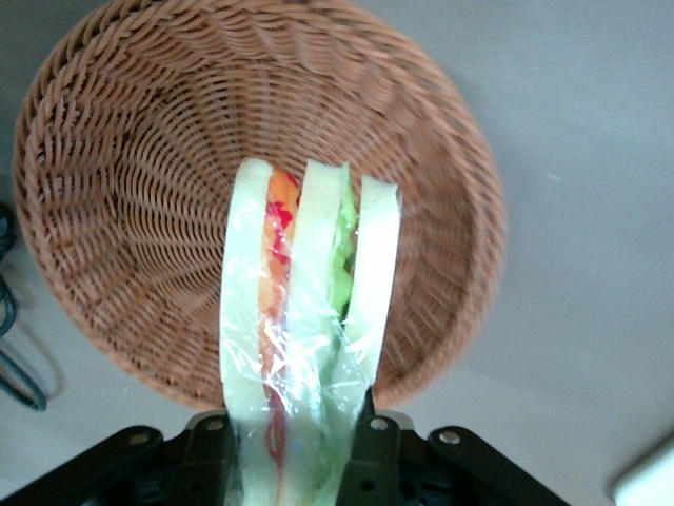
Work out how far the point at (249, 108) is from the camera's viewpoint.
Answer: 0.244 m
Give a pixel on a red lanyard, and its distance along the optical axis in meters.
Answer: Not found
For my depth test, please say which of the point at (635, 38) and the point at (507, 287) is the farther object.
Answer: The point at (507, 287)
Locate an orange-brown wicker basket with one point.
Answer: (125, 158)
